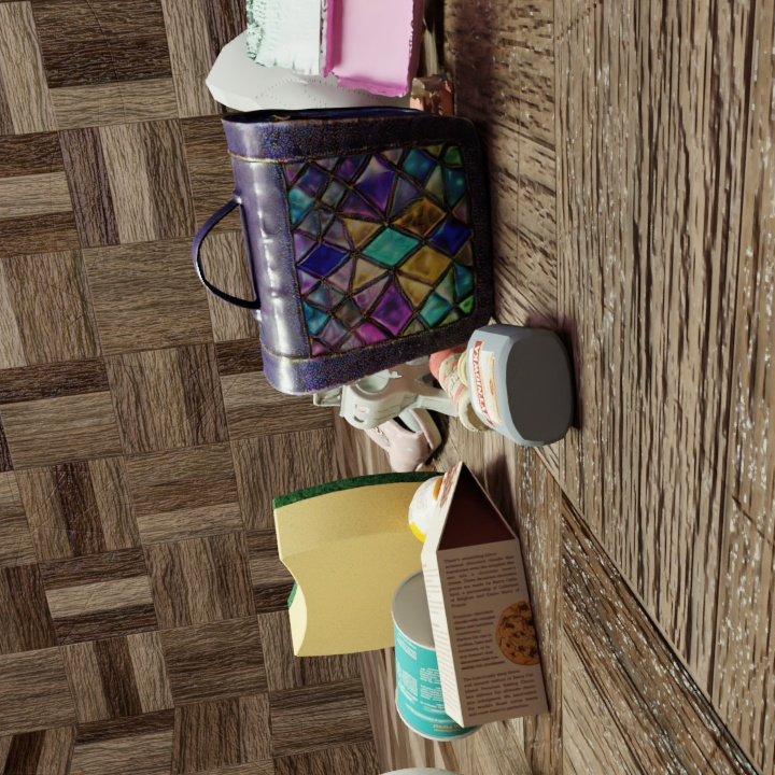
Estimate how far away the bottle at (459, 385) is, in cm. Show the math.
Edge pixels: (448, 348), (473, 432)
True span: about 7.2 cm
Span in the image = sqrt((473 - 448)^2 + (432 - 348)^2) = 88 px
Focal length: about 990 px
Distance = focal length * true span / span in the image = 990 * 7.2 / 88 = 81.0 cm
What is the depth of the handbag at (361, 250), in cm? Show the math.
Edge pixels: (191, 250), (493, 250)
True span: about 23.7 cm
Span in the image = 493 - 191 = 302 px
Distance = focal length * true span / span in the image = 990 * 23.7 / 302 = 77.7 cm
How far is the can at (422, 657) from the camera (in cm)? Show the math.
Edge pixels: (402, 581), (458, 738)
True span: about 16.1 cm
Span in the image = sqrt((458 - 402)^2 + (738 - 581)^2) = 167 px
Distance = focal length * true span / span in the image = 990 * 16.1 / 167 = 95.4 cm
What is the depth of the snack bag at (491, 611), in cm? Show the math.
Edge pixels: (456, 464), (499, 721)
True span: about 22.1 cm
Span in the image = sqrt((499 - 456)^2 + (721 - 464)^2) = 261 px
Distance = focal length * true span / span in the image = 990 * 22.1 / 261 = 83.8 cm
